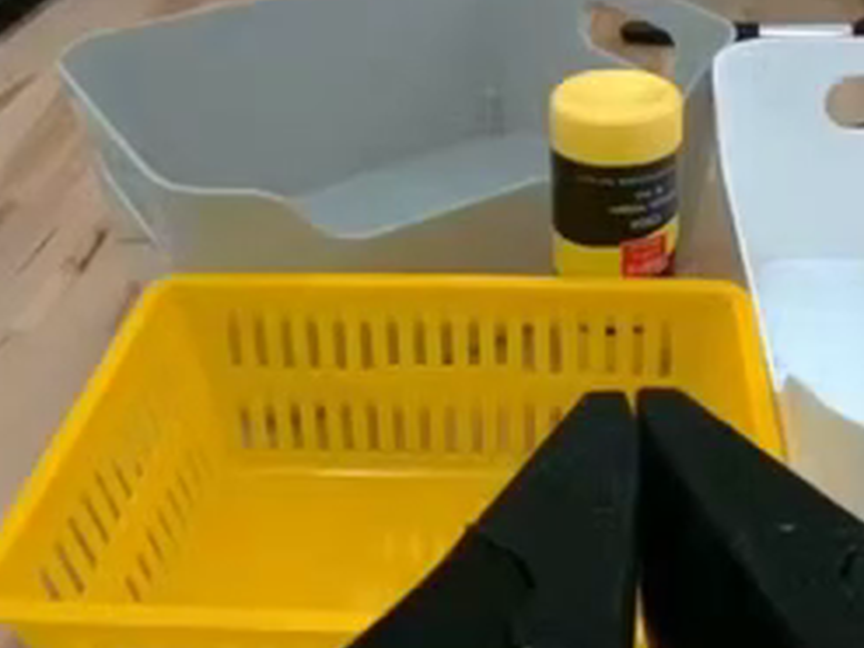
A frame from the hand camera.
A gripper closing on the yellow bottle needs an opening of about 31 mm.
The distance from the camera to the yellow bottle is 282 mm.
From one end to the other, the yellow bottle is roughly 52 mm.
